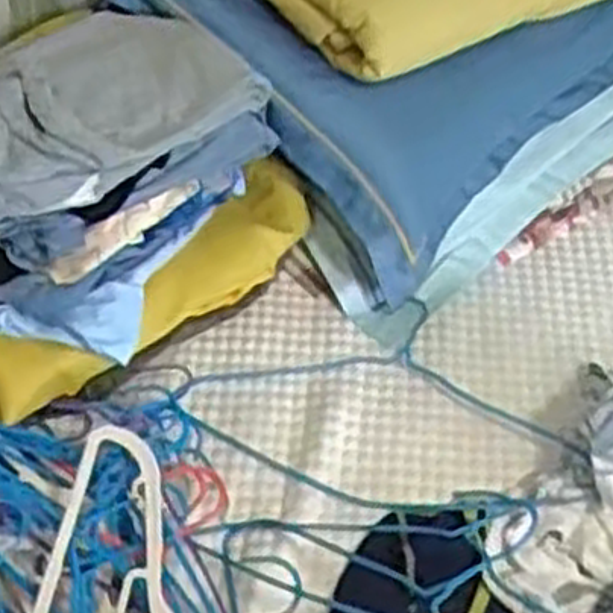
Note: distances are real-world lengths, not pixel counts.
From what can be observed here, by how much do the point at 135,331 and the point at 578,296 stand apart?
1.722 ft

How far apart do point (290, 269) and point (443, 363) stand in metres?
0.200

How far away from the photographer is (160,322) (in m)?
1.144

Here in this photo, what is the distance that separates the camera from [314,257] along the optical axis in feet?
4.209

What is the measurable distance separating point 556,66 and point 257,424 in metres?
0.520

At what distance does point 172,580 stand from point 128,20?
1.907 ft

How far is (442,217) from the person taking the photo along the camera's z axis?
1279mm

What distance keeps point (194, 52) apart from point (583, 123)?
49.9 centimetres

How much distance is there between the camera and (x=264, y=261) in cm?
125.0

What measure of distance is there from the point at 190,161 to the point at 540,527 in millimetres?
478

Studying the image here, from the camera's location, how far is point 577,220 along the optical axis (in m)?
1.368

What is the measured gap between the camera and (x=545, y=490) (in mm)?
1080

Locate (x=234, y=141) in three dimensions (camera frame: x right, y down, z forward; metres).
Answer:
(-0.074, -0.169, 1.156)

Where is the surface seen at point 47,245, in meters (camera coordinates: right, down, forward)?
(-0.254, -0.060, 1.096)

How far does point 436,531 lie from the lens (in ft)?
3.470

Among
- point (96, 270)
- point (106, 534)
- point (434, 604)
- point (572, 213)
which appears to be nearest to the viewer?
point (434, 604)

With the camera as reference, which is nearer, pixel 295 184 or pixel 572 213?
pixel 295 184

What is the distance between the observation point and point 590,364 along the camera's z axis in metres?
1.207

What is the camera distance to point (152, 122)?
1.084 m

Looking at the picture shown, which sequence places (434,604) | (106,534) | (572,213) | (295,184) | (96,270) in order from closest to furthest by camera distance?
(434,604), (106,534), (96,270), (295,184), (572,213)

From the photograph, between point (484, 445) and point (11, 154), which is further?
point (484, 445)

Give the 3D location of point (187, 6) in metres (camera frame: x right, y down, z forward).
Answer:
(-0.123, -0.311, 1.161)
